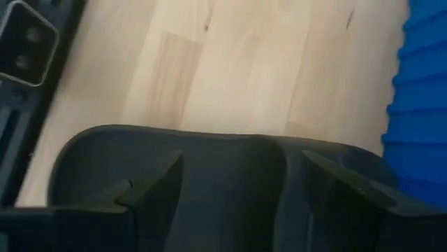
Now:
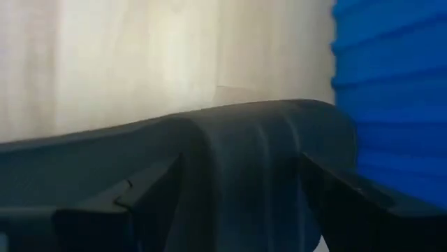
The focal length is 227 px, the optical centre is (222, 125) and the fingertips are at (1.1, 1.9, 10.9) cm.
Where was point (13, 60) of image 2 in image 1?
[169, 82]
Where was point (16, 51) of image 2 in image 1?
[172, 77]
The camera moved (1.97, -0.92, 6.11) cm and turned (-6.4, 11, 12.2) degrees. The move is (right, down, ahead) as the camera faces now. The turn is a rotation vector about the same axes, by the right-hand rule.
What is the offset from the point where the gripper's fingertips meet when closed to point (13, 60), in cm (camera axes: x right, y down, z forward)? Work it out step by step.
In image 1: (169, 82)
Lens distortion: small
With the camera's turn undone = (169, 82) rotated by (6.4, -11, -12.2) degrees = (107, 70)
Parallax in x = 107 - 13 = 94 px
Pixels from centre = 107 - 222 = -115 px
Depth = (focal length * move right - pixels from centre * move ahead) / parallax = (227 * 1.97 - (-115) * 6.11) / 94 = (447.19 - (-702.65)) / 94 = 1149.84 / 94 = 12.2 cm
Right of the camera ≈ -11.4 cm
Down from the camera ≈ -3.5 cm
From the fingertips = (right, down, depth) - fingertips = (-11.4, -3.5, 12.2) - (1.1, 1.9, 10.9) = (-12.5, -5.4, 1.3) cm
Between the fingers? no
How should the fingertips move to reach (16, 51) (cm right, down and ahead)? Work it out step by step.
In image 1: (172, 77)
Lens distortion: small
With the camera's turn undone = (172, 77) rotated by (6.4, -11, -12.2) degrees = (109, 63)
Parallax in x = 109 - 16 = 93 px
Pixels from centre = 109 - 222 = -113 px
Depth = (focal length * move right - pixels from centre * move ahead) / parallax = (227 * 1.97 - (-113) * 6.11) / 93 = (447.19 - (-690.43)) / 93 = 1137.62 / 93 = 12.2 cm
Right of the camera = (x - centre x) * depth / focal length = (16 - 222) * 12.2 / 227 = -11.1 cm
Down from the camera = (y - centre y) * depth / focal length = (51 - 125) * 12.2 / 227 = -4.0 cm
From the fingertips = (right, down, depth) - fingertips = (-11.1, -4.0, 12.2) - (1.1, 1.9, 10.9) = (-12.2, -5.9, 1.3) cm
Between the fingers? no
